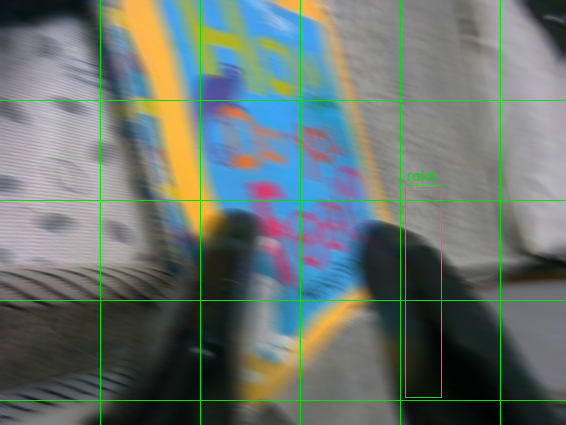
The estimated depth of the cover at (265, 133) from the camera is 15.4 cm.
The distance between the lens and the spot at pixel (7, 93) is 9.4 cm.
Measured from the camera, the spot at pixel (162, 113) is 11.5 cm away.
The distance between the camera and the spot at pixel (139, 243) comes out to 10.9 cm.
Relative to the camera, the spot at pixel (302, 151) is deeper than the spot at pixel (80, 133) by 7.0 cm.
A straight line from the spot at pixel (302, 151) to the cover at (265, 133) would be 2.7 cm long.
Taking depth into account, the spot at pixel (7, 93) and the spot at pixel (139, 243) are 5.3 cm apart.
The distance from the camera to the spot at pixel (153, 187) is 10.9 cm.
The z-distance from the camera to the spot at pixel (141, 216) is 11.2 cm.
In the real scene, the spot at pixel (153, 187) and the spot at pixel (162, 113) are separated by 2.5 cm, point to point.
